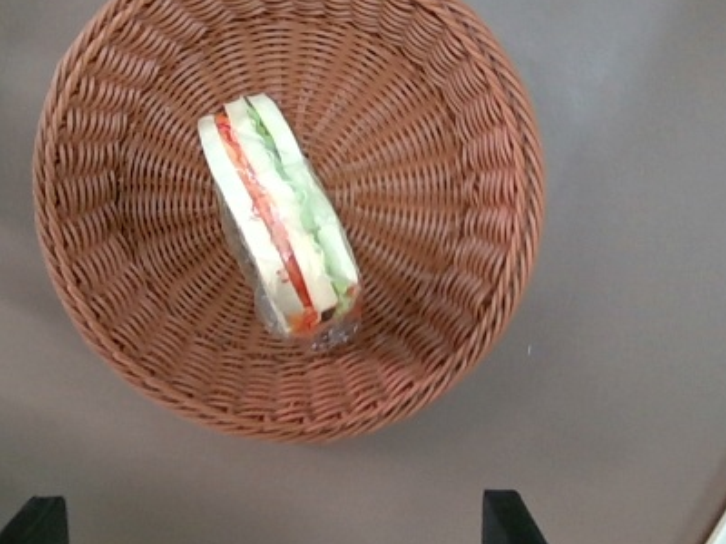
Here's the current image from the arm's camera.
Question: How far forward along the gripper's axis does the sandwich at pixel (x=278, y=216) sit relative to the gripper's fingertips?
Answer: Still 20.9 centimetres.

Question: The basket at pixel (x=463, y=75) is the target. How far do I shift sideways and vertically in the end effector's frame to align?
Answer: It's 9.5 centimetres to the right and 10.9 centimetres up in the gripper's frame.

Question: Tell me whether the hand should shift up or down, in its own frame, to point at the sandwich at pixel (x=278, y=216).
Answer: It's up.

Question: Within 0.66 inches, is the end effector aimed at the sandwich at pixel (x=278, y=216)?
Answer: no

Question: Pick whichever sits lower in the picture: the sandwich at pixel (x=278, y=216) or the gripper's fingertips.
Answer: The gripper's fingertips are lower in the picture.

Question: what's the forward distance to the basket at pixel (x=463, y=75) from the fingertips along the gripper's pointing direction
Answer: The basket at pixel (x=463, y=75) is 26.3 centimetres ahead.

